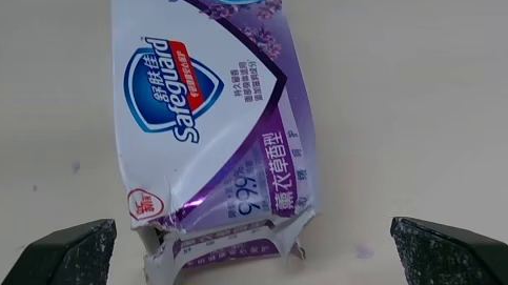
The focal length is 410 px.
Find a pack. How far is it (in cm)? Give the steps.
Location: (212, 117)
Endpoints: (115, 126), (307, 98)
Apparent size = √((307 - 115)² + (126 - 98)²) = 194 px
True size ≈ 5.5 cm
Depth = focal length · true size / apparent size = 410 · 5.5 / 194 = 11.6 cm
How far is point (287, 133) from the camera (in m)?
0.115
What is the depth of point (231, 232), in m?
0.118
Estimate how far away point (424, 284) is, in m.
0.089
